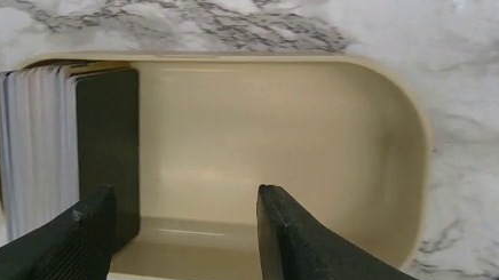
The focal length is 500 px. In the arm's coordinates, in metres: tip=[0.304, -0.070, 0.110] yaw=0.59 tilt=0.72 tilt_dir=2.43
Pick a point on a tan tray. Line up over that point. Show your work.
Tan tray: pixel (305, 122)
Where the gripper would land: (239, 136)
Error right in the picture ≈ 0.031 m
Error up in the picture ≈ 0.008 m
Picture right, in the arm's axes = (cos(yaw), sin(yaw)) = (cos(0.59), sin(0.59)) = (0.831, 0.556)
Picture up, in the arm's axes = (-sin(yaw), cos(yaw)) = (-0.556, 0.831)
Move = error right × picture right + error up × picture up = 0.031 × (0.831, 0.556) + 0.008 × (-0.556, 0.831) = (0.021, 0.024) m
New position = tip + move = (0.304, -0.070) + (0.021, 0.024) = (0.325, -0.046) m
Distance to move = √(0.021² + 0.024²) = 0.032 m
Lined up before moving (within 0.02 m)? 0.032 ≥ 0.02, so no
